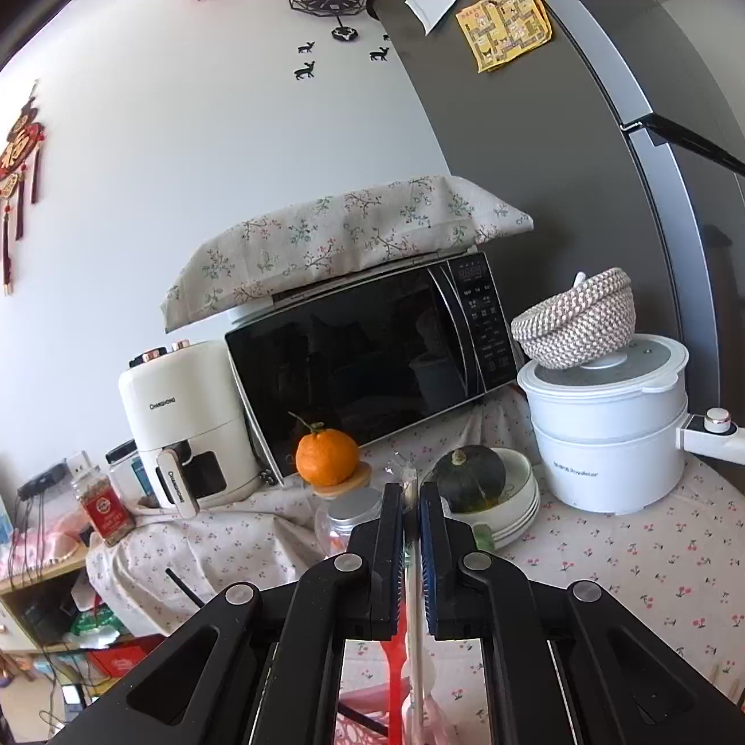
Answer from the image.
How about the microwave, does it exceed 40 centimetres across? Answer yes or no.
no
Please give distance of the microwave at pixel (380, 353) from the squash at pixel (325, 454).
It's about 19.2 centimetres.
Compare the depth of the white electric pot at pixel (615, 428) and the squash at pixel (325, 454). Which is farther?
The squash is the farther one.
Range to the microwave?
Depth: 54.1 centimetres.
